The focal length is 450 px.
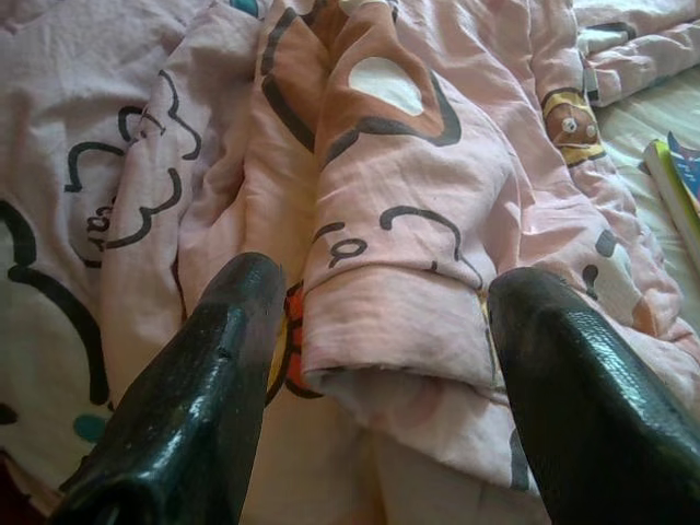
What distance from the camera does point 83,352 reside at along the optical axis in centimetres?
24.3

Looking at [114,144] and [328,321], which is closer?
[328,321]

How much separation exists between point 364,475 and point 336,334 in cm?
10.3

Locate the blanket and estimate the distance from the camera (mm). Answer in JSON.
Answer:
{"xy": [405, 296], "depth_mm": 155}

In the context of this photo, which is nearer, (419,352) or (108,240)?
(419,352)

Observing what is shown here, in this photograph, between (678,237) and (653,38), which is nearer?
(678,237)

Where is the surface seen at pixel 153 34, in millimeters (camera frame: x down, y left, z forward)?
(-147, 126, 279)

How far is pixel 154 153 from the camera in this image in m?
0.250

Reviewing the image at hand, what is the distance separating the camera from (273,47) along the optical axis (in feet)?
0.906

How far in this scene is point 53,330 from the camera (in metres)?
0.239

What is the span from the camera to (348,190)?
18.2 cm

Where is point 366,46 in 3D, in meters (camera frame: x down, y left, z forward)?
(-0.119, -0.009, 0.239)

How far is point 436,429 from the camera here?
17.4cm

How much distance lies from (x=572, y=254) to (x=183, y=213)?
0.718ft

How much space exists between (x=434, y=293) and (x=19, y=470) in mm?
307

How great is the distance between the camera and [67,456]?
273mm

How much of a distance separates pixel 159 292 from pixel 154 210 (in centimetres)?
4.6

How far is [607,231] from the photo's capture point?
0.259 m
